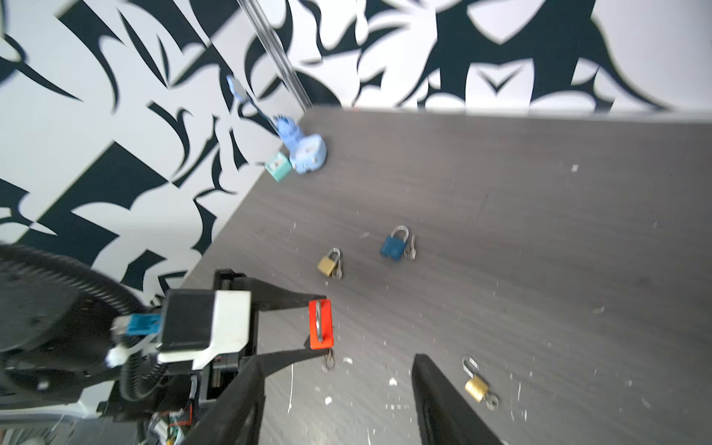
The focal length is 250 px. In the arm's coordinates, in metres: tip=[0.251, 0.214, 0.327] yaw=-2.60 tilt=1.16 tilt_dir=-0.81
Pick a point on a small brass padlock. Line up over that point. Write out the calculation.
Small brass padlock: at (478, 388)
Where the gripper would land: (442, 405)
Offset right in the picture ~ 0.048 m
Offset up in the picture ~ 0.016 m
Picture right, in the arm's axes = (cos(yaw), sin(yaw)) = (cos(-2.60), sin(-2.60)) = (-0.857, -0.516)
Picture up, in the arm's axes = (-sin(yaw), cos(yaw)) = (0.516, -0.857)
Move = offset right * picture right + offset up * picture up = 0.048 * (-0.857, -0.516) + 0.016 * (0.516, -0.857) = (-0.033, -0.038) m
Target = tip + move = (0.251, 0.214) + (-0.033, -0.038) = (0.218, 0.176) m
Distance to move = sqrt((-0.033)**2 + (-0.038)**2) = 0.050 m
Already lined up (within 0.02 m)? 0.050 >= 0.02, so no
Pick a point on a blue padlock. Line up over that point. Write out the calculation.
Blue padlock: at (394, 246)
Where the gripper would land: (442, 405)
Offset right in the picture ~ -0.028 m
Offset up in the picture ~ 0.222 m
Picture right, in the arm's axes = (cos(yaw), sin(yaw)) = (cos(-2.60), sin(-2.60)) = (-0.857, -0.516)
Picture up, in the arm's axes = (-sin(yaw), cos(yaw)) = (0.516, -0.857)
Move = offset right * picture right + offset up * picture up = -0.028 * (-0.857, -0.516) + 0.222 * (0.516, -0.857) = (0.139, -0.176) m
Target = tip + move = (0.251, 0.214) + (0.139, -0.176) = (0.390, 0.038) m
Distance to move = sqrt(0.139**2 + (-0.176)**2) = 0.224 m
Already lined up (within 0.02 m)? 0.224 >= 0.02, so no
